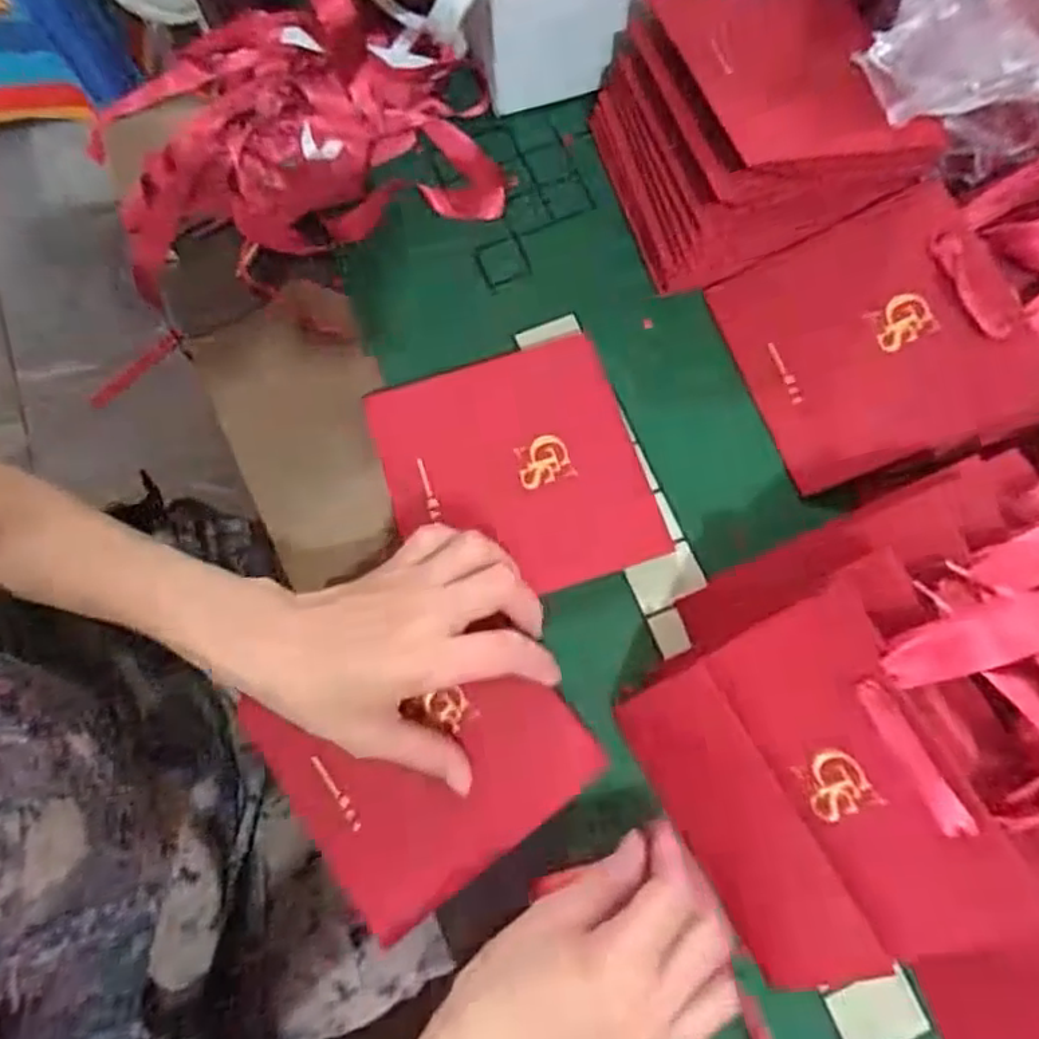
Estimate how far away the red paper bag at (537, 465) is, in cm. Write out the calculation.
Opposite edges: (394, 518), (636, 447)
Physical span ~ 14.3 cm
Span in pixels = sqrt((636 - 394)**2 + (518 - 447)**2) = 252 px
Focal length ~ 770 px
Distance from the camera = focal length * physical span / span in pixels = 770 * 14.3 / 252 = 43.7 cm
